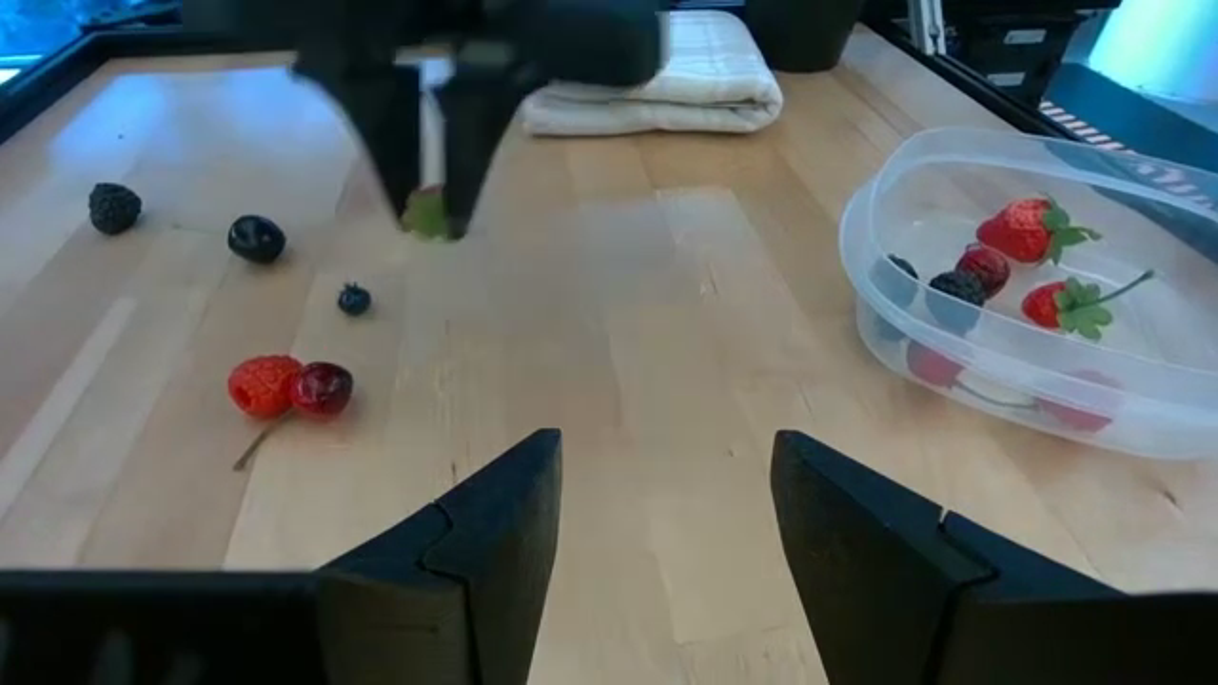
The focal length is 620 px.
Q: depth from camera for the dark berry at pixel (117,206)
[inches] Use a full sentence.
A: The camera is separated from the dark berry at pixel (117,206) by 13.0 inches.
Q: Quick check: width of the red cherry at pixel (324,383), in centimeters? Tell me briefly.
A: The red cherry at pixel (324,383) measures 2.2 centimeters across.
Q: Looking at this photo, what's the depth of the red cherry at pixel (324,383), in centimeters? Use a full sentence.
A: Seen from the camera, the red cherry at pixel (324,383) lies at a depth of 23.3 centimeters.
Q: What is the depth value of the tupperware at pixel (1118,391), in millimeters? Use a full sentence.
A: The tupperware at pixel (1118,391) lies at roughly 199 millimeters from the camera.
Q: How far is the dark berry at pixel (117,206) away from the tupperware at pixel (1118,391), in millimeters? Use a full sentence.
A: The segment joining the dark berry at pixel (117,206) and the tupperware at pixel (1118,391) has a length of 461 millimeters.
